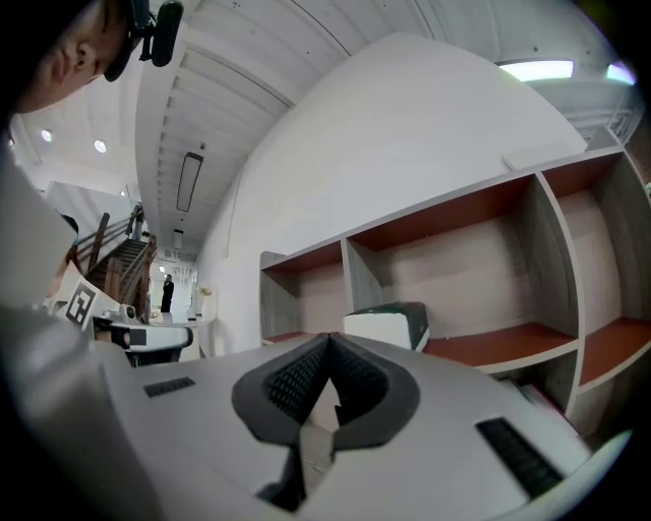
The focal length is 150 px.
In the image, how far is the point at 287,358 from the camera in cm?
6.7

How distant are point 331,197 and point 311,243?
168mm

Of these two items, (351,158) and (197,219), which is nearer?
(351,158)

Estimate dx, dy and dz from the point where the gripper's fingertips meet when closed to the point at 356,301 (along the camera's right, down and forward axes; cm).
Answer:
(5.1, 1.6, 12.9)

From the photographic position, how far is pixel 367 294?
272 millimetres

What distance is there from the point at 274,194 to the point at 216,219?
210.0 centimetres

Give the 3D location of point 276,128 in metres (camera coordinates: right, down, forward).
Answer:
(-0.491, -1.208, 1.146)

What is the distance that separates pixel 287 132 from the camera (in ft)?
3.03

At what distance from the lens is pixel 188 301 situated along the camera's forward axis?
3.28 m

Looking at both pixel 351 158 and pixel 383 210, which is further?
pixel 351 158

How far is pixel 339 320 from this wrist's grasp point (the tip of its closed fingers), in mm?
306

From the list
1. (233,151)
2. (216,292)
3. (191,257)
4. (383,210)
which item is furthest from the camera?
(191,257)

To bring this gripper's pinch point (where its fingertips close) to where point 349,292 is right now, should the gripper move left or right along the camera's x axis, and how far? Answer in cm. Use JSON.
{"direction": "right", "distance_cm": 3.9}

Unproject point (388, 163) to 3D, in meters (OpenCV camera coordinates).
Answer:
(0.166, -0.266, 0.376)

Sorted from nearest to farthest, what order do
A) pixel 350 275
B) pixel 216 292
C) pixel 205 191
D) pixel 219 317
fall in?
pixel 350 275 → pixel 219 317 → pixel 216 292 → pixel 205 191

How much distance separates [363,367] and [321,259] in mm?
321

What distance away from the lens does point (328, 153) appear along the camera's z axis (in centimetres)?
55.9

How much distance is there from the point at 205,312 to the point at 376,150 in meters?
1.75

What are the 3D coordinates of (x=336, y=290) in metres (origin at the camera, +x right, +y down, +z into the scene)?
(0.020, 0.088, 0.412)

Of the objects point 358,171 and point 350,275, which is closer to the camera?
point 350,275

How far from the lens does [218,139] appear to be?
4.165 ft

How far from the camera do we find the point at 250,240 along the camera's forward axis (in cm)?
89.7

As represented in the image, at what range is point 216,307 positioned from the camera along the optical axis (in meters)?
1.28

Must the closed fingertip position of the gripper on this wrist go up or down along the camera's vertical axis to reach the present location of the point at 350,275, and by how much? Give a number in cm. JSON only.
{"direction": "up", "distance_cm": 2.6}

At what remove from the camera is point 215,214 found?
94.86 inches

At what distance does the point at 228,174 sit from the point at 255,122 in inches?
34.32

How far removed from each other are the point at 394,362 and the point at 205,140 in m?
2.31
